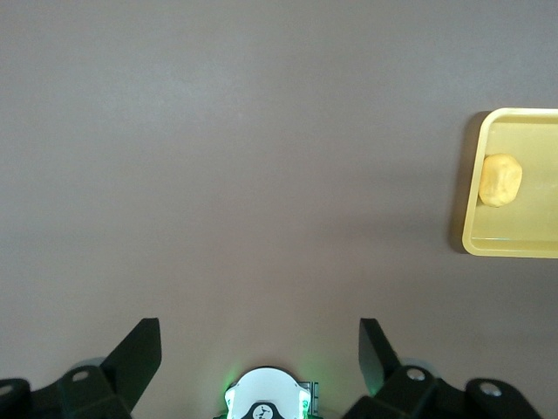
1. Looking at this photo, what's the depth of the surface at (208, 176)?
25.0 inches
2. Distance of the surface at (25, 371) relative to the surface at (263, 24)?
35.3 inches
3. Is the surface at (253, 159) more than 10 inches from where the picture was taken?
yes
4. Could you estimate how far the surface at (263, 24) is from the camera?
22.3 inches
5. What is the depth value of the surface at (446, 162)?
24.0 inches
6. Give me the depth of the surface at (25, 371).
30.0 inches
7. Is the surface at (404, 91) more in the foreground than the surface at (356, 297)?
yes
